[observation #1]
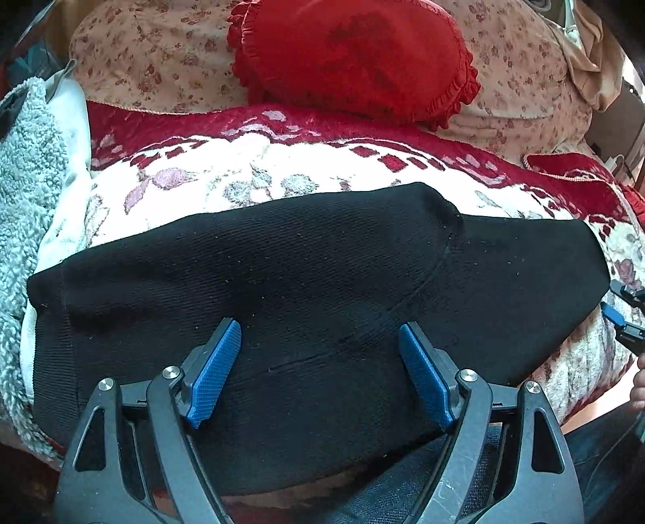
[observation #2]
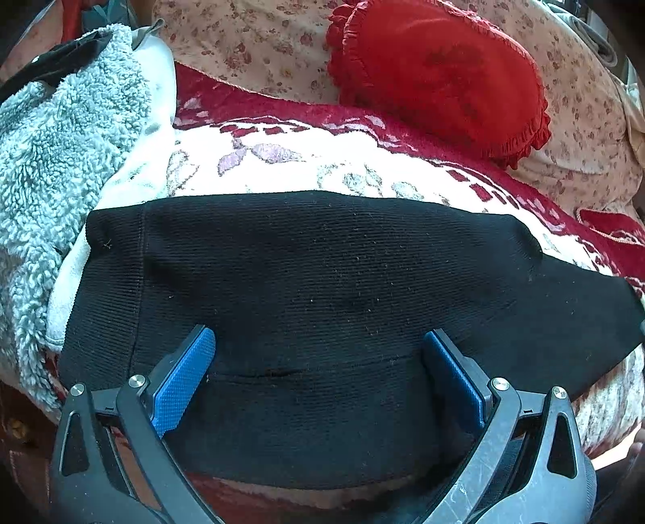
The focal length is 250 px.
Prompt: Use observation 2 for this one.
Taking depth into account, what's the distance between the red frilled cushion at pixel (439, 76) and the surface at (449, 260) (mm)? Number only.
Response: 320

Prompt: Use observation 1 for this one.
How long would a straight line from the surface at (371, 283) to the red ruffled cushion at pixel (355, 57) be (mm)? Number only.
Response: 333

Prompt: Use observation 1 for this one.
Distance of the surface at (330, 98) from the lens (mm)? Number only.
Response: 305

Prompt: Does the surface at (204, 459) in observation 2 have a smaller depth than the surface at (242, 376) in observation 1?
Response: Yes

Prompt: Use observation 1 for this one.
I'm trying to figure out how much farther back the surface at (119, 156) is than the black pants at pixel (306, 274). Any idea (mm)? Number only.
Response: 108

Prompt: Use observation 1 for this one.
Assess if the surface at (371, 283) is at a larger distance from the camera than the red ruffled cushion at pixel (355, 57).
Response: No

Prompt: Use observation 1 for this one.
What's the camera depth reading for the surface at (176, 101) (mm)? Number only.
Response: 338

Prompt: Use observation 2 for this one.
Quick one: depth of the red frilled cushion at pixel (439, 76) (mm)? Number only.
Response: 254

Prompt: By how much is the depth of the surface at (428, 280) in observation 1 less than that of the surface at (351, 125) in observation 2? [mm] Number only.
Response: 101

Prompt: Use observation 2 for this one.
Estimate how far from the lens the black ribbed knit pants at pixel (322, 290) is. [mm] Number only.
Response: 108

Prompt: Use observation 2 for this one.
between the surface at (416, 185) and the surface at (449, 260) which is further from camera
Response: surface at (416, 185)

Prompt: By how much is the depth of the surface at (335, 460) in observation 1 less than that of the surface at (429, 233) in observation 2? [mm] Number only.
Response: 44

